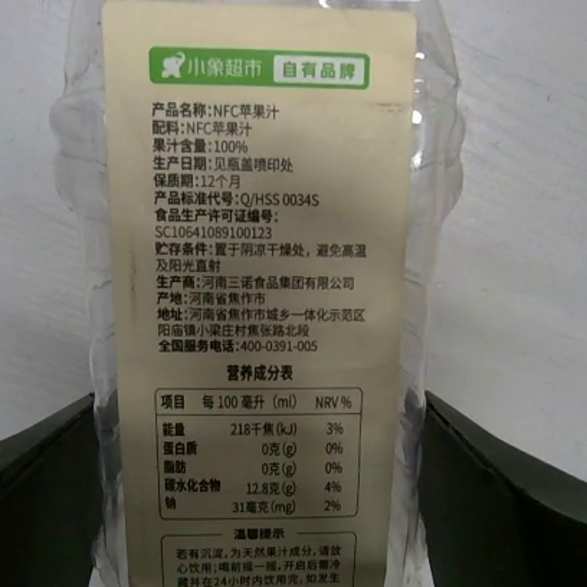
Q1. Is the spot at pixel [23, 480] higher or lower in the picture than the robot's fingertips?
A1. Lower

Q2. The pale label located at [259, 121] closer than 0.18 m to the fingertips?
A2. Yes

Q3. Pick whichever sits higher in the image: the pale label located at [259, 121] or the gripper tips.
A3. The pale label located at [259, 121]

